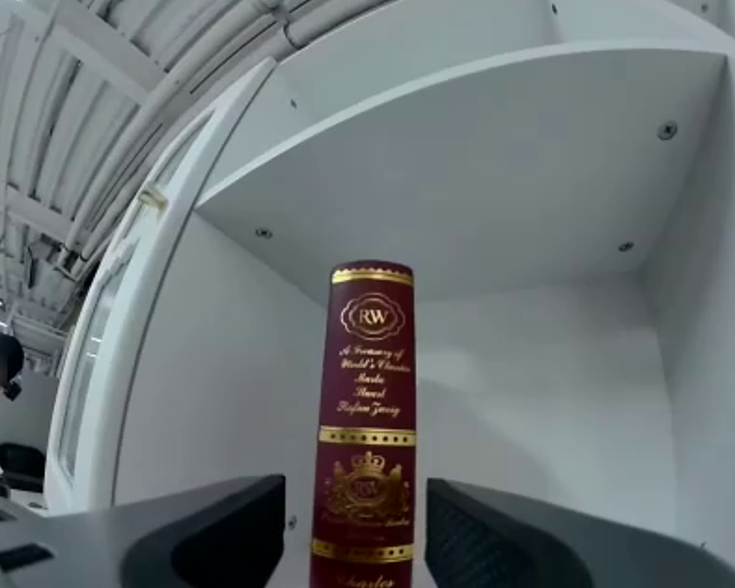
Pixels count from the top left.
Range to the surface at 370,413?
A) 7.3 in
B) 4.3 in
B)
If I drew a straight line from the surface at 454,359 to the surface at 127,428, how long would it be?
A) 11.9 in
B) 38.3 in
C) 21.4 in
A)
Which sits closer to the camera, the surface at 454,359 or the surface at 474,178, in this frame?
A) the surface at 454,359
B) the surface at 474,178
B)
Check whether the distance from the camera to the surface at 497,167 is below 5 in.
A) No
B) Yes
A)
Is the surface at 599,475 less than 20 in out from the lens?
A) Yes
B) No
A)
